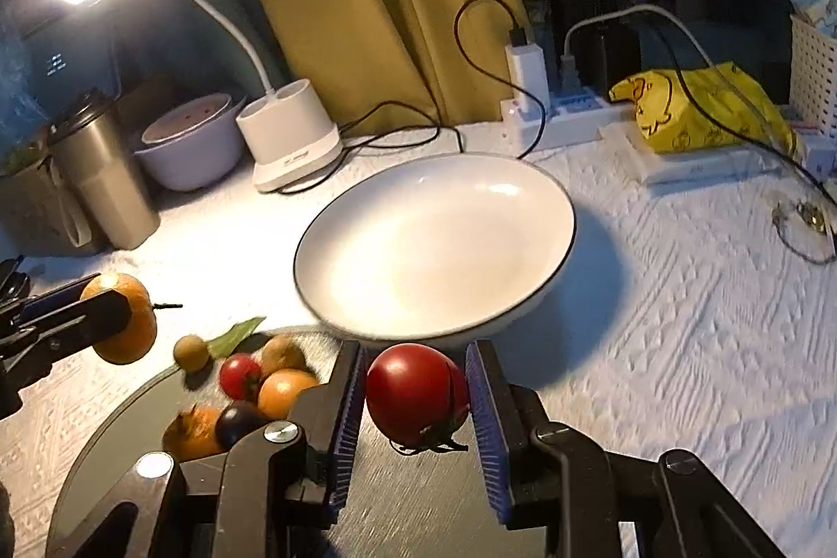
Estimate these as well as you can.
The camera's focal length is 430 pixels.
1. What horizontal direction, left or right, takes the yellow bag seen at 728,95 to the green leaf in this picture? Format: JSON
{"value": "left"}
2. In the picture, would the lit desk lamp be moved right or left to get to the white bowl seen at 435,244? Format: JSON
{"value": "right"}
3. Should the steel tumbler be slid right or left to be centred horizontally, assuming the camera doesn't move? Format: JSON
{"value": "right"}
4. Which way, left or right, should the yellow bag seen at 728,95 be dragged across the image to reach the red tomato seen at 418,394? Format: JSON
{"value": "left"}
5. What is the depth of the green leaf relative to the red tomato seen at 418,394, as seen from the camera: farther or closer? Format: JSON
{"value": "farther"}
